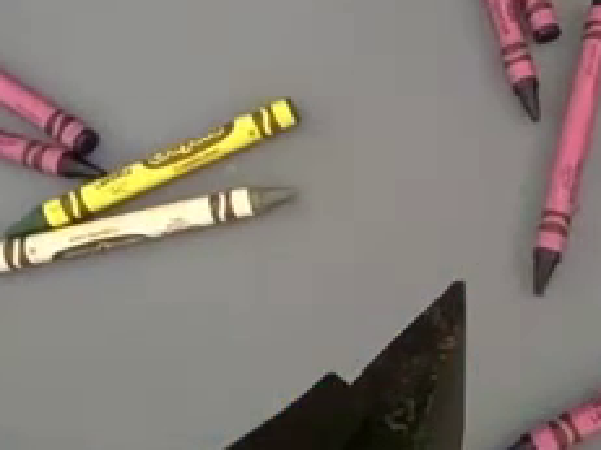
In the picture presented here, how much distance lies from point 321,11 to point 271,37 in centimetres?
1.8

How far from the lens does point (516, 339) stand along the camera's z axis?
0.234 metres

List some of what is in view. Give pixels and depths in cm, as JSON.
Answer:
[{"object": "magenta crayon", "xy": [573, 165], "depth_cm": 23.2}]

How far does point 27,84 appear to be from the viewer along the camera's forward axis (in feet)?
0.909

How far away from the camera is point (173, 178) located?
0.851ft

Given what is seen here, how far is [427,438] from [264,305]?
0.185m

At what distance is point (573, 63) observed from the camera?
246 millimetres

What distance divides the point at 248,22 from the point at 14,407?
131 millimetres

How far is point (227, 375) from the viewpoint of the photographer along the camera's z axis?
0.248m

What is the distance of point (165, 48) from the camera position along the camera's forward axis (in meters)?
0.272

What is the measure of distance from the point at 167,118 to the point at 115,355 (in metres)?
0.071

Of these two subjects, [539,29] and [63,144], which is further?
[63,144]

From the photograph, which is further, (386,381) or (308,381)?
(308,381)

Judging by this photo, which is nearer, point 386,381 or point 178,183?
point 386,381

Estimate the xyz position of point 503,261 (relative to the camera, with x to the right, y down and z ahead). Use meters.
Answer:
(0.059, 0.011, 0.239)

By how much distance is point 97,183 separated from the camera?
25.9 centimetres

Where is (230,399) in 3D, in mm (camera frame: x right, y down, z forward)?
(-18, 48, 247)

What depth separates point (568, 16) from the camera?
0.250 meters
